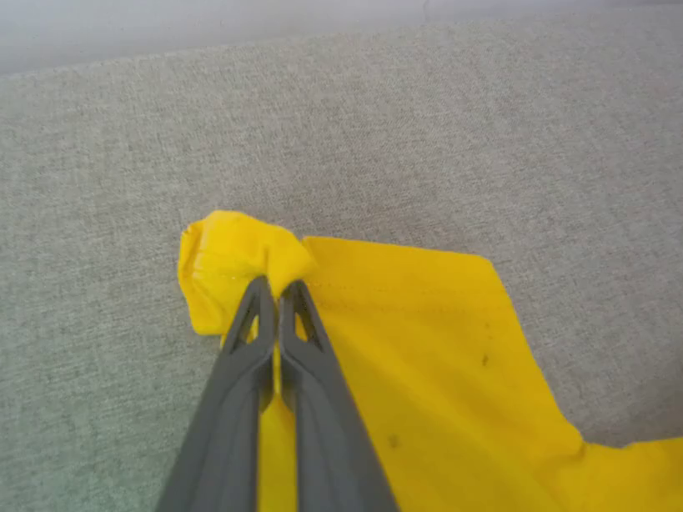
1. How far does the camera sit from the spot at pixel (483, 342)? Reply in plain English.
Maybe 154 millimeters.
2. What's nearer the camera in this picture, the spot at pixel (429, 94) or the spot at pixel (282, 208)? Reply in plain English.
The spot at pixel (282, 208) is closest.
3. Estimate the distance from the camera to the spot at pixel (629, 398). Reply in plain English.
It's roughly 163 millimeters from the lens.
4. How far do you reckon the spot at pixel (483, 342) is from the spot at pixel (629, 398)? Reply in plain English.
~59 millimeters
